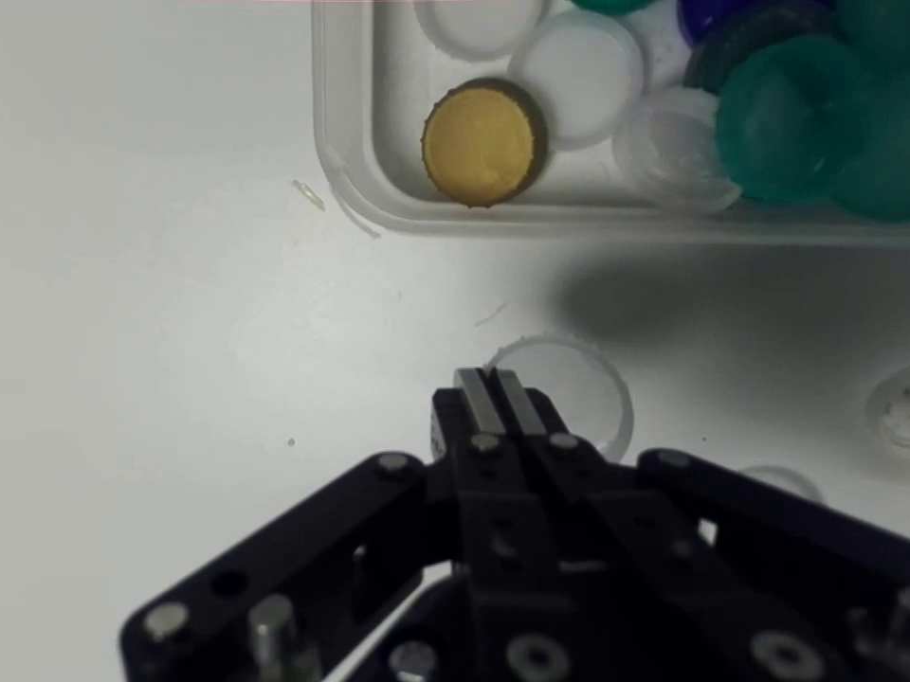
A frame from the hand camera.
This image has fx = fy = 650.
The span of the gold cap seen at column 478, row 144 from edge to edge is 0.04m.
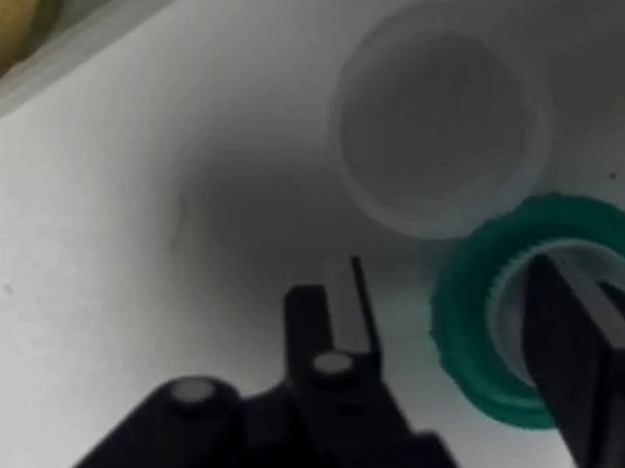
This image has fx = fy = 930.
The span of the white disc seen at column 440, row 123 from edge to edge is 0.04m.
